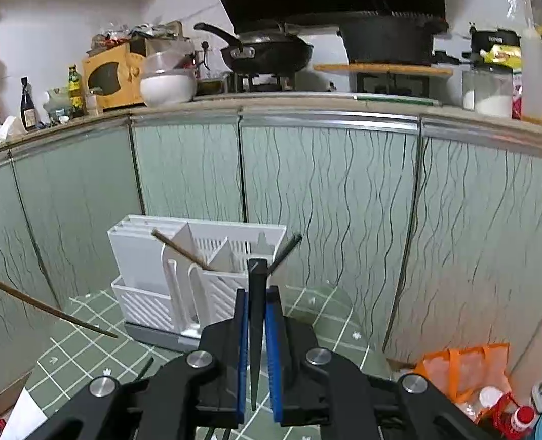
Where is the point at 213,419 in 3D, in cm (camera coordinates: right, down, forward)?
(-1.4, 4.9, 6.5)

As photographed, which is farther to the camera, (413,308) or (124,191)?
(124,191)

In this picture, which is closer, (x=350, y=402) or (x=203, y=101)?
(x=350, y=402)

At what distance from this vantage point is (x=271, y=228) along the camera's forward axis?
396mm

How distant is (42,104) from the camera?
107.6 cm

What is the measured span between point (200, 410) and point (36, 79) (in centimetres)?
157.0

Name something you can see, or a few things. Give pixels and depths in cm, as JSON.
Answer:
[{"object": "brown chopstick", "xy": [180, 249], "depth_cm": 31.8}, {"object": "holder", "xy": [155, 286], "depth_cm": 39.8}, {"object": "orange bag", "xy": [464, 366], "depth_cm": 55.5}, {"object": "black chopstick", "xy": [257, 301], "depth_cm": 11.5}]

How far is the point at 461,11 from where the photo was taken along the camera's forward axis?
80.1 centimetres

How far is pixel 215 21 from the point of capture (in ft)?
4.194

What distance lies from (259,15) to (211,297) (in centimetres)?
121.7

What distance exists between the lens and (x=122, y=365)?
39.1cm

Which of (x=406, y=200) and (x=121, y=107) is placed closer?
(x=406, y=200)

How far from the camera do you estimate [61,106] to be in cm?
112.8

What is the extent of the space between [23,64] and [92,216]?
85.8 cm

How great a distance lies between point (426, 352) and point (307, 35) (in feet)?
4.050

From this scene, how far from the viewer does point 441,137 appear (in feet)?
1.817

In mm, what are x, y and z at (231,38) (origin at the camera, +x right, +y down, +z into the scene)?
(-109, -538, 803)

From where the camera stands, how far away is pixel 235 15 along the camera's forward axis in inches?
44.64
